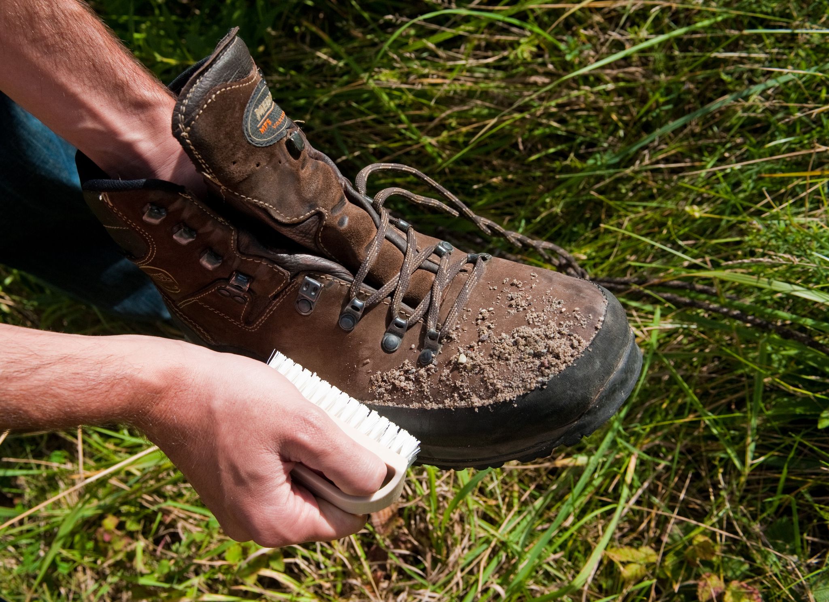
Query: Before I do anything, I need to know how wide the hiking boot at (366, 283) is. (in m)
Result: 0.120 metres
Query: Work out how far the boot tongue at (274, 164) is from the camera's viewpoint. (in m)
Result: 0.409 metres
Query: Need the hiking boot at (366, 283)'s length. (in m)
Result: 0.317 metres
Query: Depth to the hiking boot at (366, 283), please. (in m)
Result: 0.444 metres
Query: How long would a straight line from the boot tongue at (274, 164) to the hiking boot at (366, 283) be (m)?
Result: 0.082 metres
